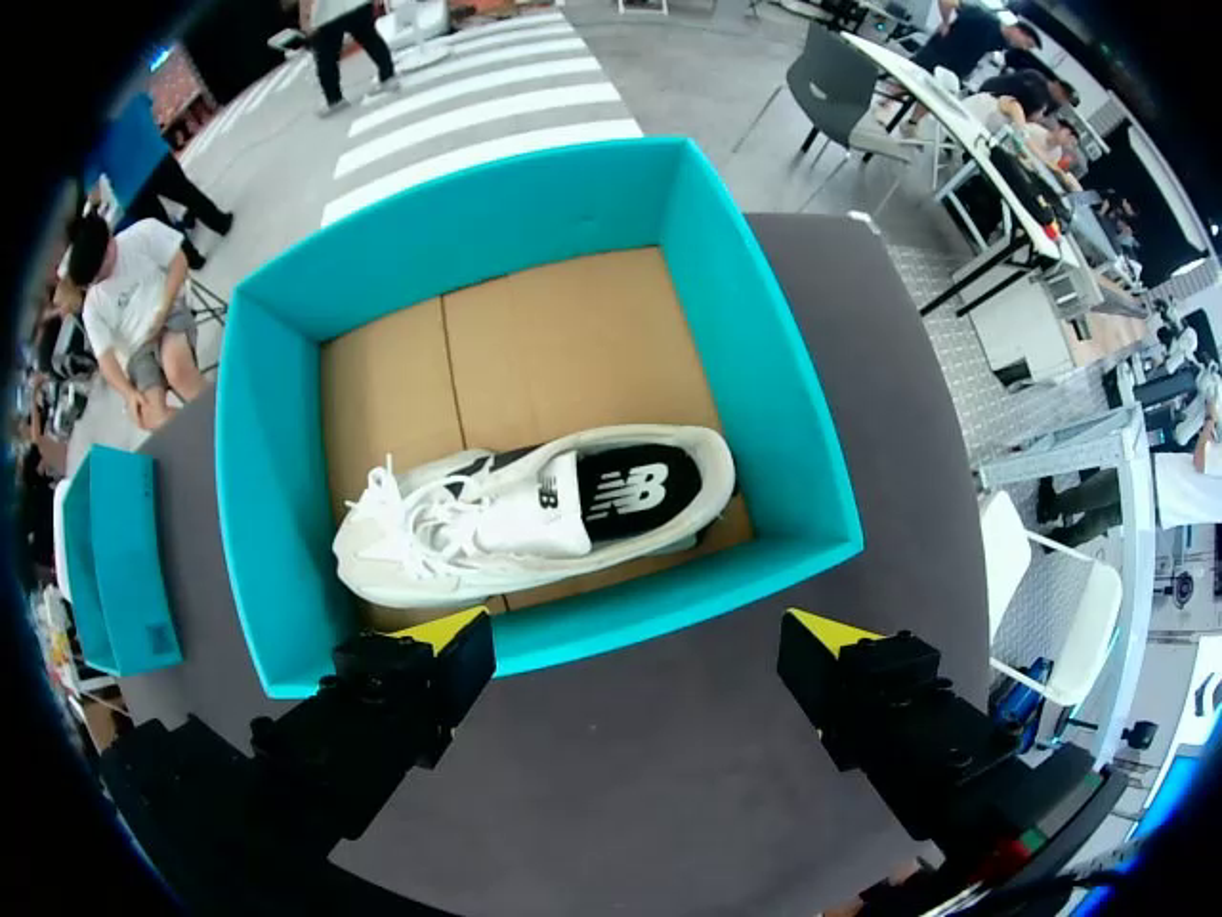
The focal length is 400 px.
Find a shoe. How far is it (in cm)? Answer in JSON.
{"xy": [482, 524], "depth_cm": 21.0}
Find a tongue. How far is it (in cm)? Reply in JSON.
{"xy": [531, 520], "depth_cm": 20.3}
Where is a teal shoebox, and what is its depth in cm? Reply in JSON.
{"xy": [569, 201], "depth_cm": 25.5}
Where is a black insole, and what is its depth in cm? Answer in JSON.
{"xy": [634, 488], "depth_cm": 27.2}
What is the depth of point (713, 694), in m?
0.305
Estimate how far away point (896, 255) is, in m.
1.372
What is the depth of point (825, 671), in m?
0.077
